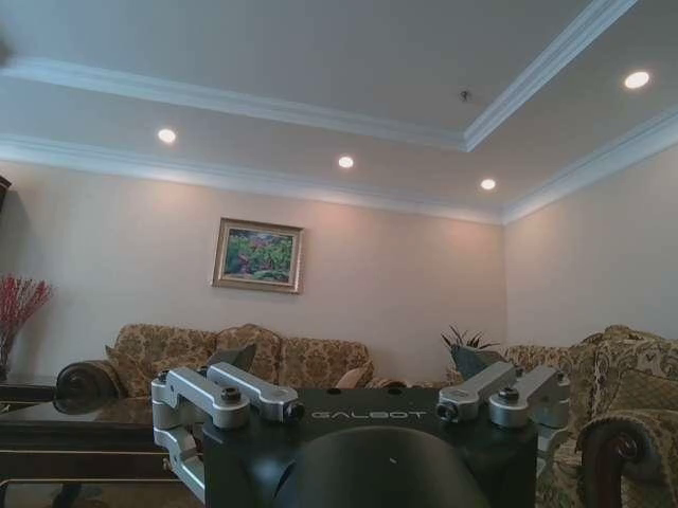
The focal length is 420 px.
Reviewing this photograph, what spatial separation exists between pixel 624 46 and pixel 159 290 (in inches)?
149.78

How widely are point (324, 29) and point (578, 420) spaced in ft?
8.660

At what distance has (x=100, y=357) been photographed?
347.6 centimetres

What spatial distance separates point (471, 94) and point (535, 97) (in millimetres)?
430

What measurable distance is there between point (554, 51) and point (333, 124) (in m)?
1.584

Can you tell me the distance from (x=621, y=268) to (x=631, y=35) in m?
1.666

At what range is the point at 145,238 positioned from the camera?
3.818 m

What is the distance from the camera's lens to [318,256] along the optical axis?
4.135 m

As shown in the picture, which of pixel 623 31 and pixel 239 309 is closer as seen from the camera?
pixel 623 31

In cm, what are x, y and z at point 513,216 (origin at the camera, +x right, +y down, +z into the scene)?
(195.4, -45.4, 453.4)

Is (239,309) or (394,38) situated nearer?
(394,38)

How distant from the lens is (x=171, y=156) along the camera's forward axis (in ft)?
12.966

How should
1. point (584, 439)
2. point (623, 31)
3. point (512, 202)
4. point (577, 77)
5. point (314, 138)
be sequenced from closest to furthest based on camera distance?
point (584, 439), point (623, 31), point (577, 77), point (314, 138), point (512, 202)

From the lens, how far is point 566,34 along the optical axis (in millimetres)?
2378

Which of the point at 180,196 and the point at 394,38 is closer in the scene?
the point at 394,38

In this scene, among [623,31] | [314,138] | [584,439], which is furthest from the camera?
[314,138]

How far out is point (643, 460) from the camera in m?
1.300

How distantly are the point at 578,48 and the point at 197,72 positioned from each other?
2.436 metres

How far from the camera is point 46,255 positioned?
11.795ft

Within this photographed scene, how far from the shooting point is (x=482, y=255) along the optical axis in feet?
14.908

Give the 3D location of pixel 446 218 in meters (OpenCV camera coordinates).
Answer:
(1.225, -0.431, 4.554)

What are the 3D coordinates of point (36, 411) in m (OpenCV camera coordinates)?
(-1.211, 0.624, 1.673)

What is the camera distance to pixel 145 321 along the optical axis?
365.1 centimetres
